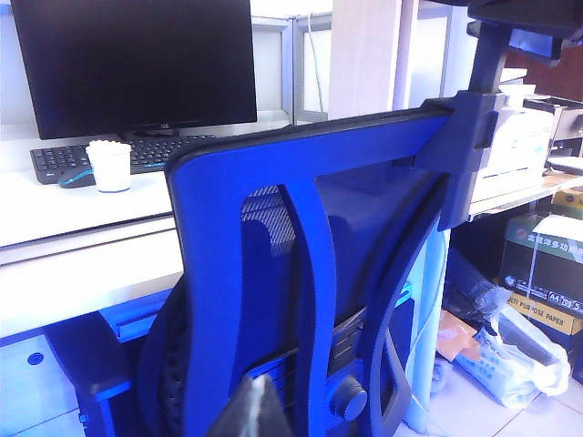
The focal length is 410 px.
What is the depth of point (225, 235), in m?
0.35
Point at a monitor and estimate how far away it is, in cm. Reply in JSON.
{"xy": [137, 59], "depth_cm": 102.0}
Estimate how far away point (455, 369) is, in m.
1.45
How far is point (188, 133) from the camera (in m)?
1.23
